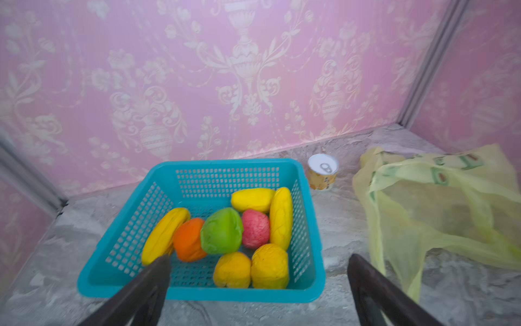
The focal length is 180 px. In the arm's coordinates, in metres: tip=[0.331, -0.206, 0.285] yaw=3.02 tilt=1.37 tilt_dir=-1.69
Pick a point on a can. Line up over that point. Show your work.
Can: pixel (323, 164)
Where the gripper would land: below the picture
Gap right in the picture ≈ 0.163 m
Gap up in the picture ≈ 0.317 m
Picture right, in the arm's axes = (cos(yaw), sin(yaw)) = (cos(3.02), sin(3.02)) = (-0.993, 0.121)
Picture up, in the arm's axes = (-sin(yaw), cos(yaw)) = (-0.121, -0.993)
Move = gap right × picture right + gap up × picture up = 0.163 × (-0.993, 0.121) + 0.317 × (-0.121, -0.993) = (-0.200, -0.295) m
Target = tip + move = (0.331, -0.206) + (-0.200, -0.295) = (0.131, -0.501) m
Length of the move = √((-0.200)² + (-0.295)²) = 0.356 m
Lined up before the move (within 0.02 m)? 0.356 ≥ 0.02, so no
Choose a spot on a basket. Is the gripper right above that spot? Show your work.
Basket: pixel (198, 186)
Where the gripper would land: below the picture
Gap right in the picture ≈ -0.156 m
Gap up in the picture ≈ 0.283 m
Picture right, in the arm's axes = (cos(yaw), sin(yaw)) = (cos(3.02), sin(3.02)) = (-0.993, 0.121)
Picture up, in the arm's axes = (-sin(yaw), cos(yaw)) = (-0.121, -0.993)
Move = gap right × picture right + gap up × picture up = -0.156 × (-0.993, 0.121) + 0.283 × (-0.121, -0.993) = (0.121, -0.300) m
Target = tip + move = (0.331, -0.206) + (0.121, -0.300) = (0.452, -0.506) m
Length of the move = √(0.121² + (-0.300)²) = 0.323 m
Lined up (within 0.02 m)? 0.323 ≥ 0.02, so no
